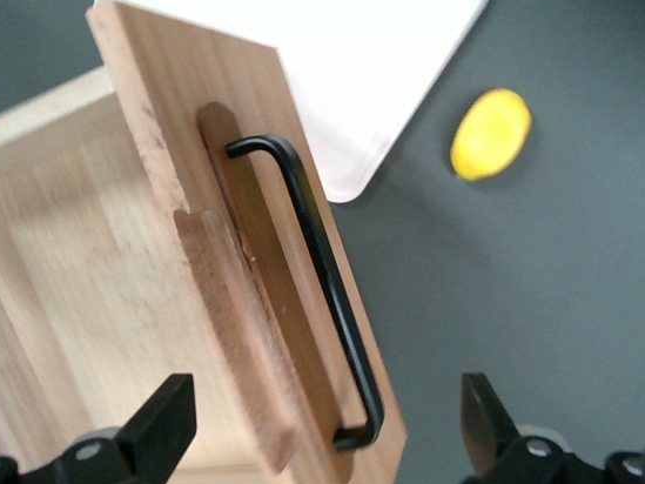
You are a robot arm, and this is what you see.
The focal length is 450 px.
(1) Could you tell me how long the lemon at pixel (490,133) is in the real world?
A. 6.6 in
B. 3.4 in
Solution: B
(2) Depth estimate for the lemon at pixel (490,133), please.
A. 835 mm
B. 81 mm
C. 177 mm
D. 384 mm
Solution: D
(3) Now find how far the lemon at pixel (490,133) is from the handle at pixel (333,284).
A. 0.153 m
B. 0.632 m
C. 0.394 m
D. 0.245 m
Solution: D
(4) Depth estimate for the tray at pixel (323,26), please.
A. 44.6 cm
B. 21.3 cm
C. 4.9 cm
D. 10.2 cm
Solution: A
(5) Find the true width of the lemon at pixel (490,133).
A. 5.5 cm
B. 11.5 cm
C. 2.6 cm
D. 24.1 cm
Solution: A
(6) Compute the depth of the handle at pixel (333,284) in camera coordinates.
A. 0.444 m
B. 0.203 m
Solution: B
